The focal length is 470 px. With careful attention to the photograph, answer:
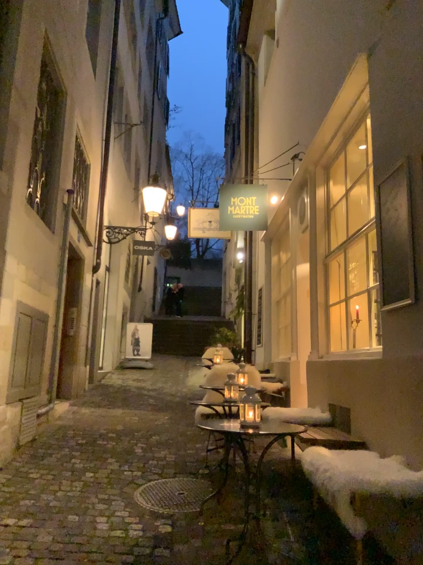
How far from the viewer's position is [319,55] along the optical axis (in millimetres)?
4164

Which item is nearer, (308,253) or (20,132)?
(20,132)

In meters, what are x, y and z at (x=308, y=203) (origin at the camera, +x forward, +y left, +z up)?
(4.97, -1.03, 0.77)

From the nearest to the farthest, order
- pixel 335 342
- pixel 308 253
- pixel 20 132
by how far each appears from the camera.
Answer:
pixel 20 132, pixel 335 342, pixel 308 253

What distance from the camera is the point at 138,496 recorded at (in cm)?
346

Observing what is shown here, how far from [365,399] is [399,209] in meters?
1.21

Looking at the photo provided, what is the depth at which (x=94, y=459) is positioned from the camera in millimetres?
4207

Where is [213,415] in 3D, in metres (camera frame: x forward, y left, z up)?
(4.47, -0.03, -1.31)

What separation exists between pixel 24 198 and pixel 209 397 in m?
2.51

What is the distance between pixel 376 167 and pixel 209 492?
2.64 metres

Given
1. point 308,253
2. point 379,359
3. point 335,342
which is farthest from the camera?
point 308,253

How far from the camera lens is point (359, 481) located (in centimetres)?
220

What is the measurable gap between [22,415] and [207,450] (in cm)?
177

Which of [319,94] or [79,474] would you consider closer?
[79,474]

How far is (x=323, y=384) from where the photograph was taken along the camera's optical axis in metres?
4.00

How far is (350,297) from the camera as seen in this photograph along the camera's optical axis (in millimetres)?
3959

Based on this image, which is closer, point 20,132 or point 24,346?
point 20,132

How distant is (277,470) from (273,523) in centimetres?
118

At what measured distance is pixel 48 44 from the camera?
458 centimetres

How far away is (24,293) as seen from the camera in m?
4.15

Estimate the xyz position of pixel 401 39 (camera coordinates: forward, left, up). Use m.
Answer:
(2.57, -1.04, 1.28)

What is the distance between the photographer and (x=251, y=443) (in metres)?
4.20

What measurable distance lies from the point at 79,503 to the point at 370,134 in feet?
10.0
